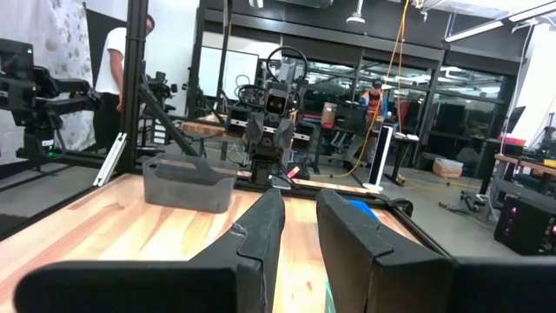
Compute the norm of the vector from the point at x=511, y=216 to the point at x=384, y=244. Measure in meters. 3.62 m
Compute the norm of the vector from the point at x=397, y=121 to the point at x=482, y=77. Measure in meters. 1.41 m
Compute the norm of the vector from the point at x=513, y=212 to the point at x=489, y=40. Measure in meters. 2.54 m
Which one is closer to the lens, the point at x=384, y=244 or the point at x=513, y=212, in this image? the point at x=384, y=244
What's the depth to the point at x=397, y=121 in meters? 3.97 m
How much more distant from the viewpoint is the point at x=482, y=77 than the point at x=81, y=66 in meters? 1.84 m
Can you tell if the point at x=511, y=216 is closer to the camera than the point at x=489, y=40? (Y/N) Y
